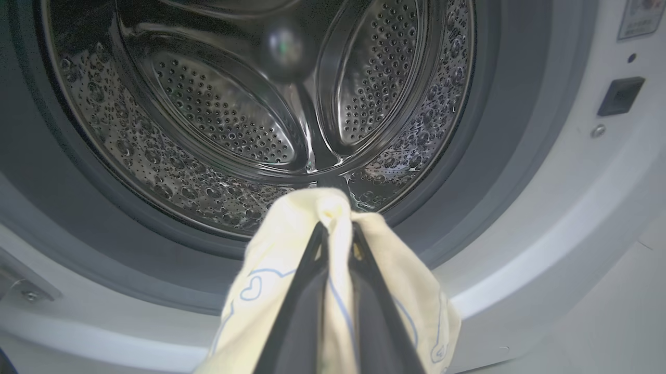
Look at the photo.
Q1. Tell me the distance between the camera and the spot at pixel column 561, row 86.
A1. 105 mm

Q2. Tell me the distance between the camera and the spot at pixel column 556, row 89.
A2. 106 mm

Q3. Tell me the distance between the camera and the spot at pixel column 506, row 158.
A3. 129 mm

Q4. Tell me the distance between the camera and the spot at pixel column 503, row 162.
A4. 131 mm

